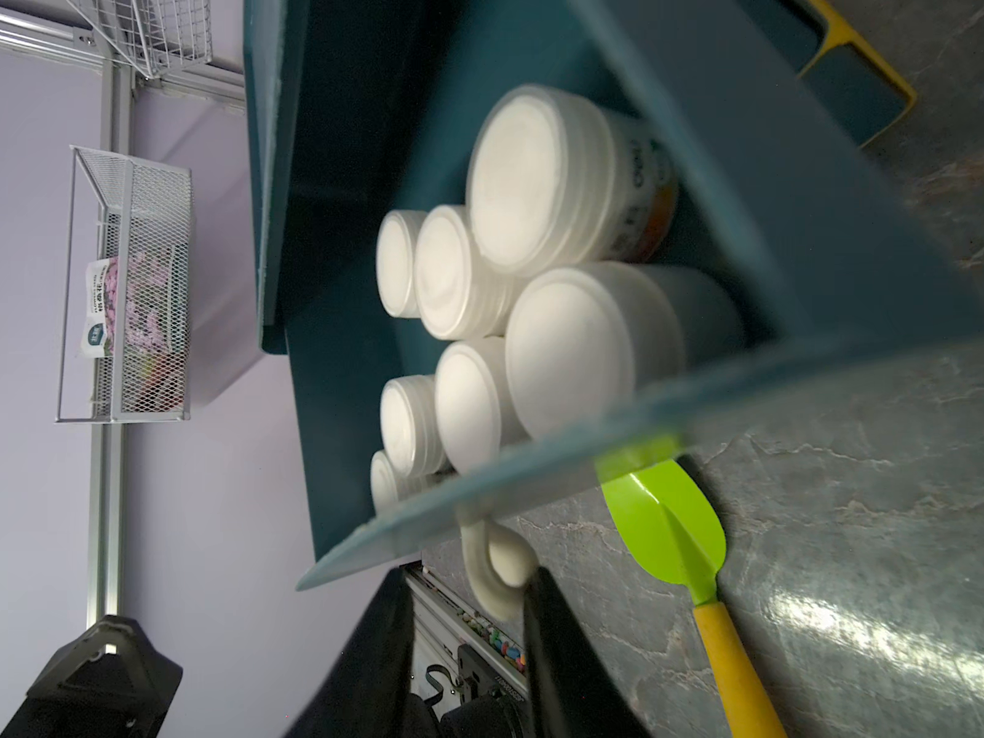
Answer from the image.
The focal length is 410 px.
Operator: how far is the hand from the white jar at pixel <569, 178> at the finger tips
(1) 4.8 centimeters (2) 2.7 centimeters (3) 8.5 centimeters (4) 15.2 centimeters
Robot: (3)
Operator: What is the Euclidean distance from the gripper fingertips to the white can at pixel <467, 296>?
(1) 3.5 centimeters (2) 6.7 centimeters
Robot: (2)
